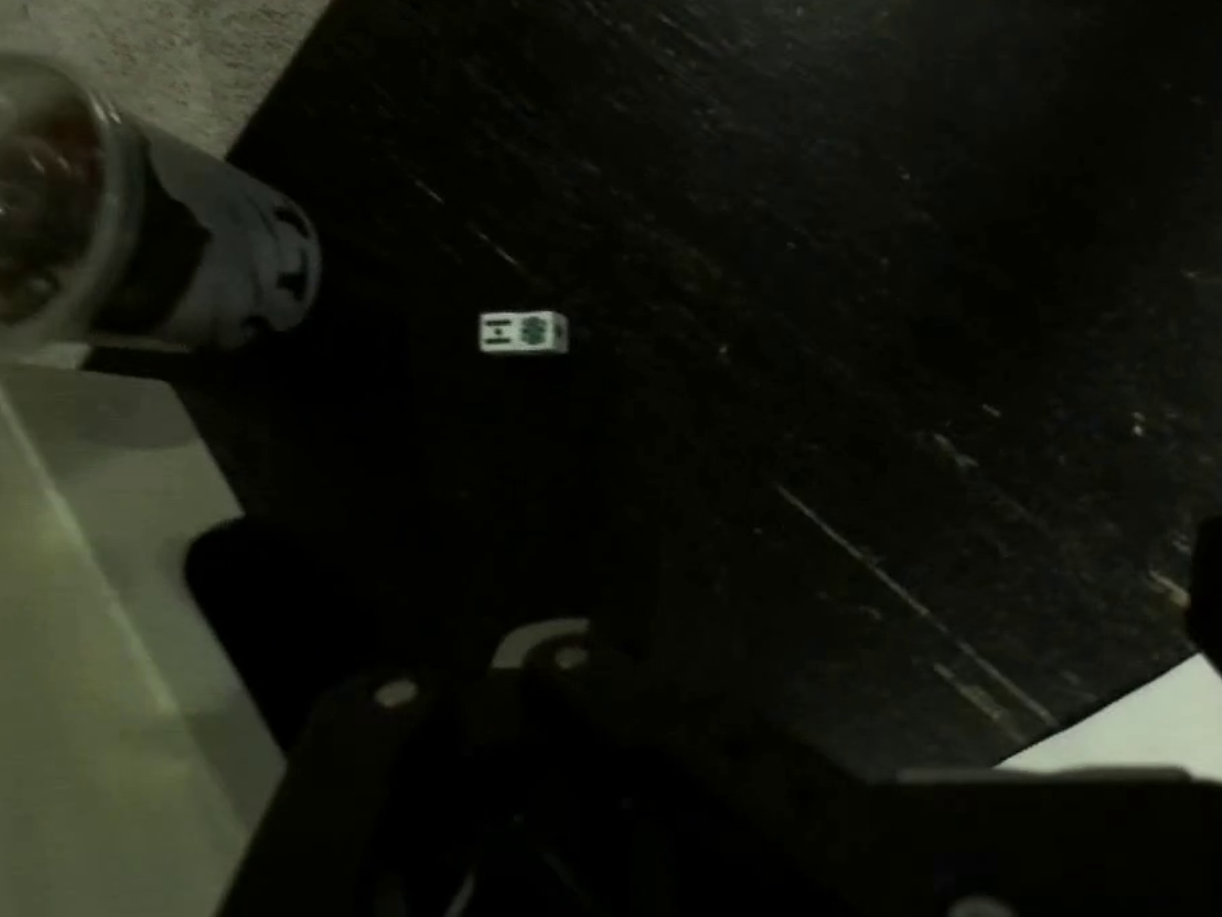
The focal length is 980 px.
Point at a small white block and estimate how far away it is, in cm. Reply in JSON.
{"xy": [524, 333], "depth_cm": 40.3}
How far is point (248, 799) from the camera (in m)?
0.35
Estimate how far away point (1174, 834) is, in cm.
8.9
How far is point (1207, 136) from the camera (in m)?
0.35
